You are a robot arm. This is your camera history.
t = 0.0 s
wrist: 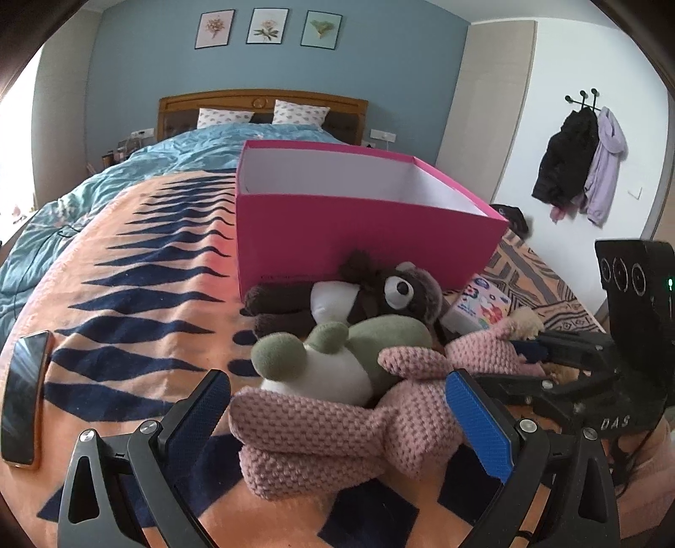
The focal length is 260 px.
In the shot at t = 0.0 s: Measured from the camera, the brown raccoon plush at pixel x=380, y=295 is 204 mm away.
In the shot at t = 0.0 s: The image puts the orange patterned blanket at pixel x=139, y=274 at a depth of 219 mm.
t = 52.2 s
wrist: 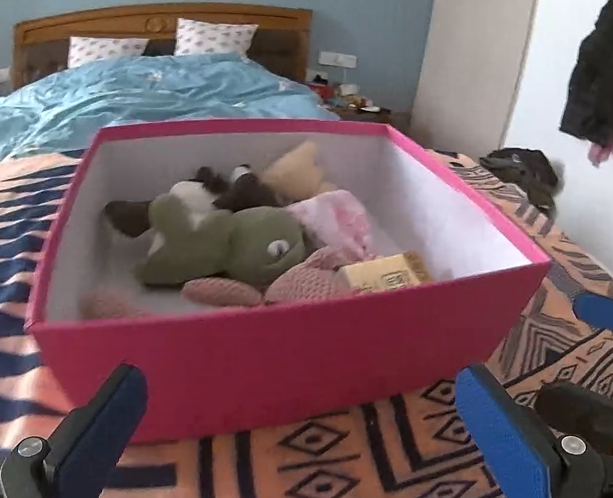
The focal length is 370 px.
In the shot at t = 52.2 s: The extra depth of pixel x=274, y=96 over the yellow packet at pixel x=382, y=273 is 1187 mm.
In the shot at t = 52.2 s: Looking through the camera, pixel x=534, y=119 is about 1484 mm away.
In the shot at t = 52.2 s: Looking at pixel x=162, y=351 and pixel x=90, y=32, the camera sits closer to pixel x=162, y=351.
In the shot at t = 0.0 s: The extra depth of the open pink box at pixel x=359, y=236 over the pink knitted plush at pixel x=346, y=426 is 103 mm.
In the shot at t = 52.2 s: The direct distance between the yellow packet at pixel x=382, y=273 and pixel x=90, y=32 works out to 2123 mm.
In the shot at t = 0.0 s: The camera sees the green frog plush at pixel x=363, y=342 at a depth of 155 mm.
